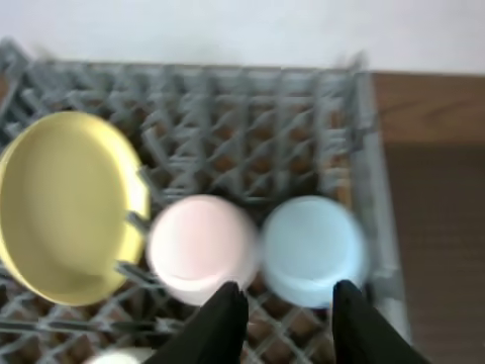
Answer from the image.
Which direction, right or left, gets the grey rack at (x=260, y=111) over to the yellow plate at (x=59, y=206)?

Left

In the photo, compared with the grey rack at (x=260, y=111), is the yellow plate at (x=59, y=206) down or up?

Down

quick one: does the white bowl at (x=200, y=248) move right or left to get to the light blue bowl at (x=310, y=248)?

Right

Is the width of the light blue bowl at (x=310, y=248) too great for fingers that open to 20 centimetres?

No

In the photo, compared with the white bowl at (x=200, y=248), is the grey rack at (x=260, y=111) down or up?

Up

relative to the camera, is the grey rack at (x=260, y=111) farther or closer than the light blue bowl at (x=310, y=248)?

Farther

